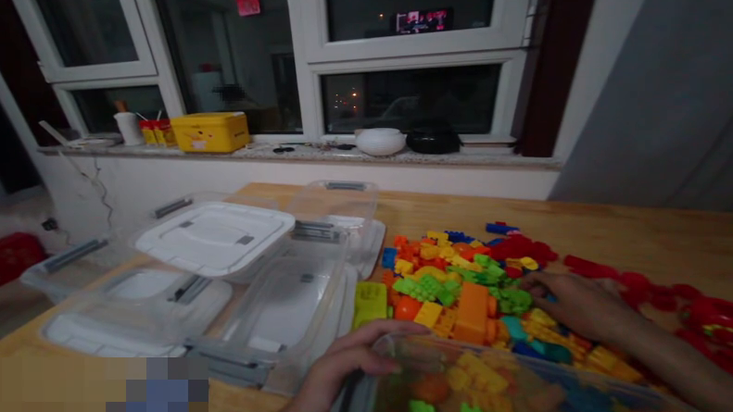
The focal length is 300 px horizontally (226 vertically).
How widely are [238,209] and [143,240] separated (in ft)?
0.520

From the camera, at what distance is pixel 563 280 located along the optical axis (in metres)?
0.453

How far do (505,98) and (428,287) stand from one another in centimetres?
70.5

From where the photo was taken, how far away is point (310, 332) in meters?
0.444

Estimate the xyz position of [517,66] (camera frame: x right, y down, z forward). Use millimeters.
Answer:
(387, -478, 749)

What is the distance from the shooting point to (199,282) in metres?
0.369

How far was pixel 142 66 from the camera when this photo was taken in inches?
33.82

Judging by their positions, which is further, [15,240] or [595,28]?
[15,240]

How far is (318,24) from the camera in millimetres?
722

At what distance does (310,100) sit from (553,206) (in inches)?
30.59

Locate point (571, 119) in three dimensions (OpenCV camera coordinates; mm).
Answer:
(460, -266, 714)

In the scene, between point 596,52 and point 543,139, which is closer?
point 596,52

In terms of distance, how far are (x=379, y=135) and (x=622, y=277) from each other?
584mm

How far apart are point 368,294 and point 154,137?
1056 millimetres

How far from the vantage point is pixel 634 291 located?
0.545 meters

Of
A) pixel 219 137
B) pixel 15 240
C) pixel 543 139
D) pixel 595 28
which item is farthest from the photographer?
pixel 15 240

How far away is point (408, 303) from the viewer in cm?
49.3

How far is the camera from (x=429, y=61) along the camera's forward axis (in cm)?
79.5

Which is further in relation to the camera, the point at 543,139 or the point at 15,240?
the point at 15,240

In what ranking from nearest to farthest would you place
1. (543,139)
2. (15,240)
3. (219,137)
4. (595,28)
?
(595,28), (543,139), (219,137), (15,240)

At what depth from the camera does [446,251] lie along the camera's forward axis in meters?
0.567

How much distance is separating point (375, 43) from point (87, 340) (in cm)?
99.4

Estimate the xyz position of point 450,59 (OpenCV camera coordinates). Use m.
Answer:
(0.238, -0.543, 0.780)
